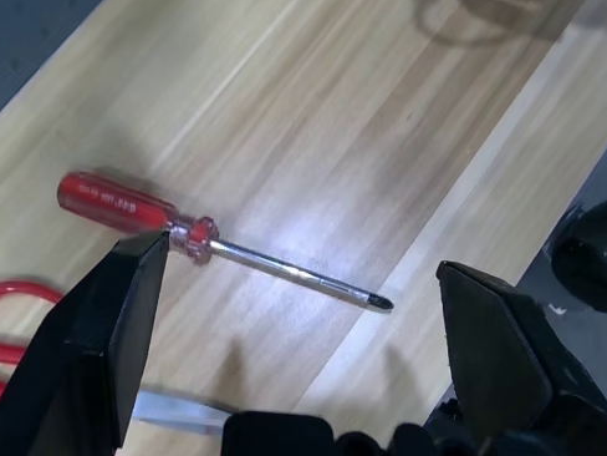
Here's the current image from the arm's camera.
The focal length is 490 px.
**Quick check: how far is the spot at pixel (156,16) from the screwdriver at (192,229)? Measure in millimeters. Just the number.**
147

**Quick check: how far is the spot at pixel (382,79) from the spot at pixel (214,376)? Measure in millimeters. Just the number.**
179

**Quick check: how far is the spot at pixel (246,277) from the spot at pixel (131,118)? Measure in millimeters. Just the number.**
121

